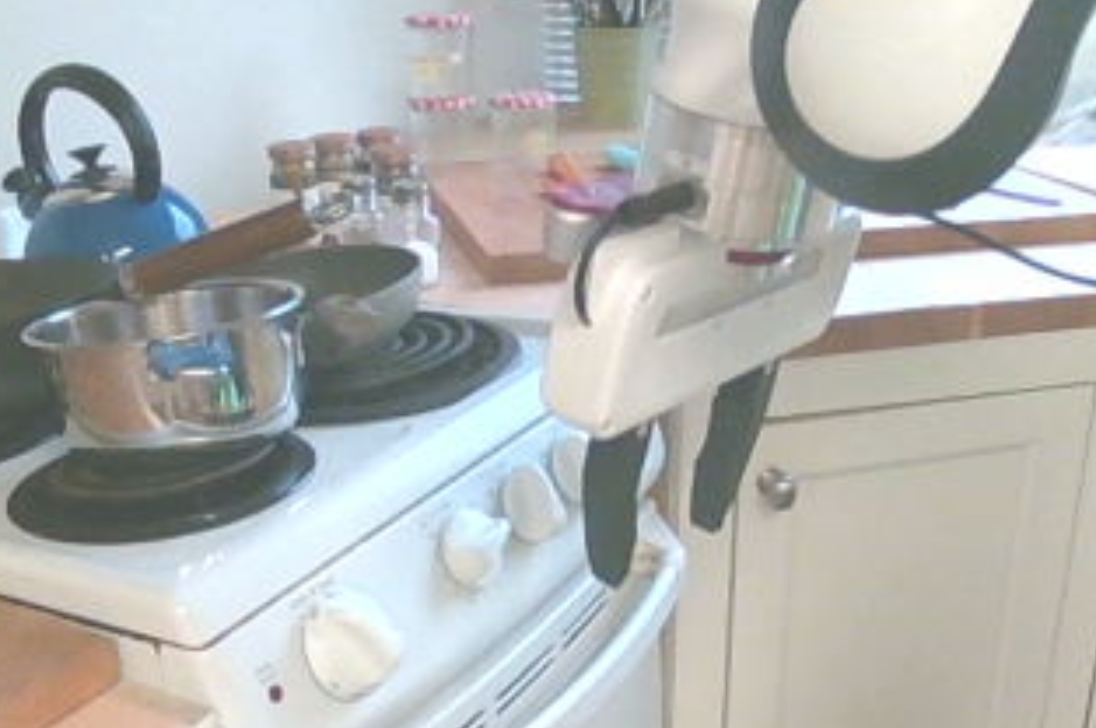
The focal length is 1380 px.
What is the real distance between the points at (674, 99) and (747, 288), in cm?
9.4
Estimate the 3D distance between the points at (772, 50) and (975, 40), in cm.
6.7
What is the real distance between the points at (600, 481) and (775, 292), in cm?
11.8
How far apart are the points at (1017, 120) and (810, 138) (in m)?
0.06
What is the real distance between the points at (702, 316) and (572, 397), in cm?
7.1
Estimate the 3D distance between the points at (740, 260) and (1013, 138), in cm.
16.4
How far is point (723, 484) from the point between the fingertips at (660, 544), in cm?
4.7
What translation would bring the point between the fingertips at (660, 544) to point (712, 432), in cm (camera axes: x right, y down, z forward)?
2.8, -5.5, 1.0
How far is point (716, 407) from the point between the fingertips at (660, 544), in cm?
7.3
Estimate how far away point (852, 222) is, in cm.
64.5
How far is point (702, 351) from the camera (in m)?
0.59
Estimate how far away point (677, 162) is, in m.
0.56
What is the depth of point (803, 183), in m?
0.56
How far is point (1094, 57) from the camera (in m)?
0.46
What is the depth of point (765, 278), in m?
0.62
